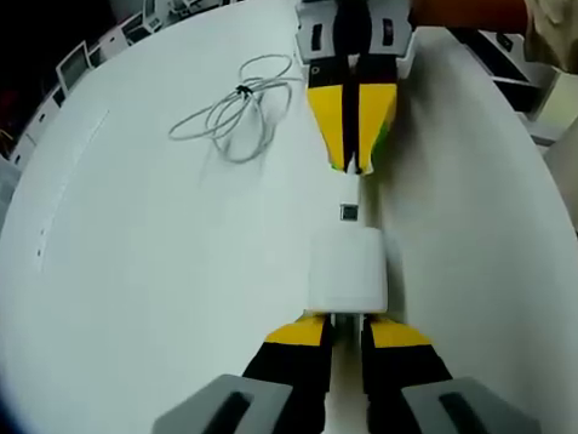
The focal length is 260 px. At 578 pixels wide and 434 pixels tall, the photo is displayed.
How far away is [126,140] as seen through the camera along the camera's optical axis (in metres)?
0.274

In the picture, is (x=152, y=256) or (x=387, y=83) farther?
(x=152, y=256)

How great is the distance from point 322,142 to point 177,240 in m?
0.134

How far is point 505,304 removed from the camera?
103 mm

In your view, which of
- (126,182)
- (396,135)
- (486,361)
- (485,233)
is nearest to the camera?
(486,361)

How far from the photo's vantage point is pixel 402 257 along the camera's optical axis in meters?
0.136

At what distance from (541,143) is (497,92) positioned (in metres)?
0.293

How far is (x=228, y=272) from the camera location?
0.524ft

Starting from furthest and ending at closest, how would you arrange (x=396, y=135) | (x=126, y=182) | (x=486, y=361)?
(x=126, y=182), (x=396, y=135), (x=486, y=361)

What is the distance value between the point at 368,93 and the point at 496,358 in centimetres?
17.1

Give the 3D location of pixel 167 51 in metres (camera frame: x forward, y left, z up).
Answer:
(0.416, 0.279, 0.332)

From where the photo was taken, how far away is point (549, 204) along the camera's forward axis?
11.6 centimetres

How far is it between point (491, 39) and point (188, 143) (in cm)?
69.7

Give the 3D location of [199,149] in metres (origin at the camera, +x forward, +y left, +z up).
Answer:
(0.221, 0.085, 0.059)

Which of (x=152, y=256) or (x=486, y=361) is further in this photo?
(x=152, y=256)

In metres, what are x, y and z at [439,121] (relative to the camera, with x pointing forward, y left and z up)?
(0.173, -0.121, 0.078)

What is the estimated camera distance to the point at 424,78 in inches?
7.97

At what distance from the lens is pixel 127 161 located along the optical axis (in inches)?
9.80

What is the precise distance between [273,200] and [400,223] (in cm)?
8.5

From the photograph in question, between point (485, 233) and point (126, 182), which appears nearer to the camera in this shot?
point (485, 233)

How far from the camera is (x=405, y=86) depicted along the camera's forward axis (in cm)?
20.1

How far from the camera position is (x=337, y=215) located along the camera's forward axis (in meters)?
0.159

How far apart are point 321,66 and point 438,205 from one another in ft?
0.383
